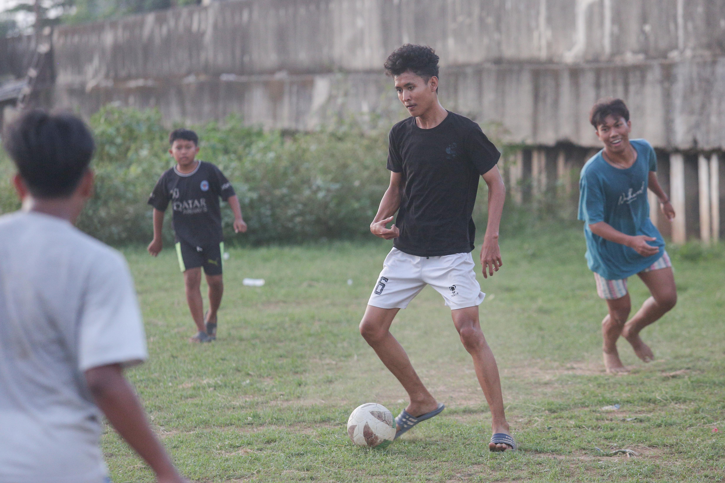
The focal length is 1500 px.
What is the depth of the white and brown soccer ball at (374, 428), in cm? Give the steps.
Edges: (347, 425), (395, 425)
Physical size ~ 26.8 cm
Apparent size = 395 - 347 = 48 px
Depth = focal length * physical size / apparent size = 1500 * 26.8 / 48 = 837.5 cm
